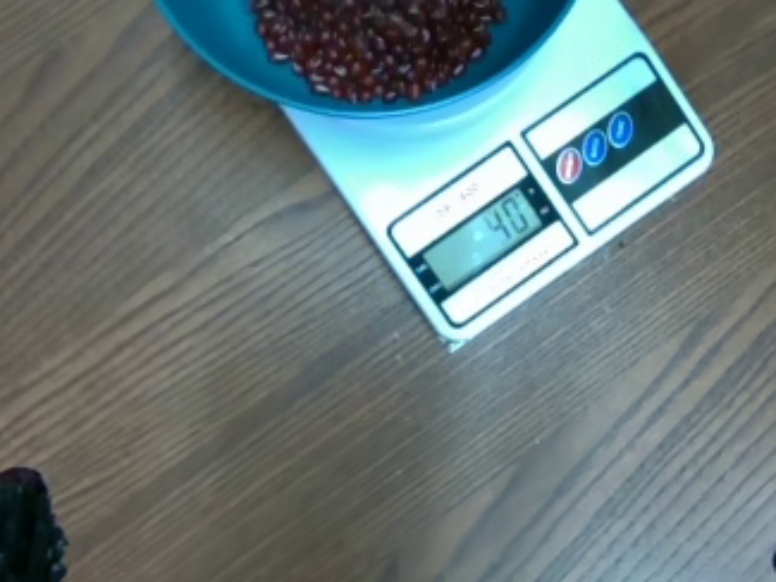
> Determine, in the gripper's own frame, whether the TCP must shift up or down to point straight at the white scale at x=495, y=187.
down
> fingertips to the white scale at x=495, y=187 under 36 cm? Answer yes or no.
yes
